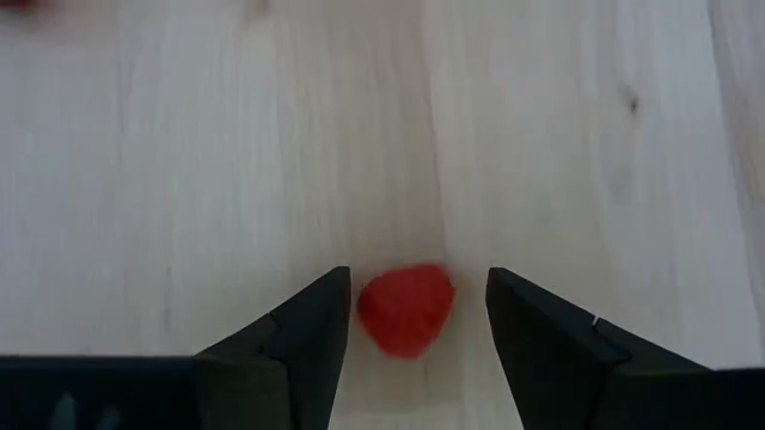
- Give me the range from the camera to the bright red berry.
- Approx. 0.110 m
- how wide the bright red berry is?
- Approx. 0.031 m
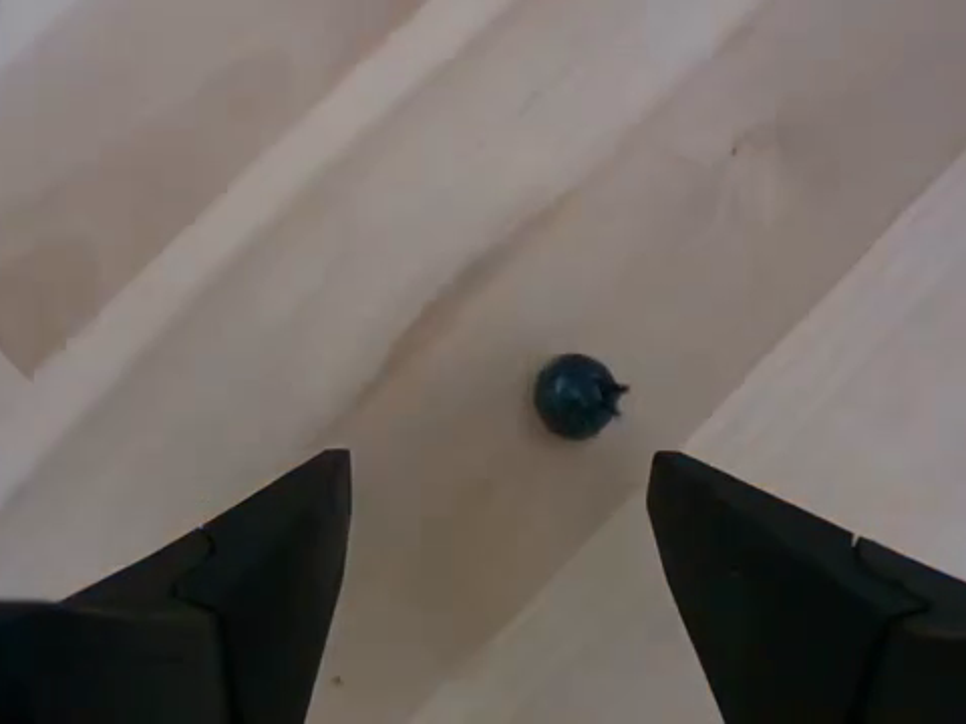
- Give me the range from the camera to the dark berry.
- Approx. 0.125 m
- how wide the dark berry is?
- Approx. 0.017 m
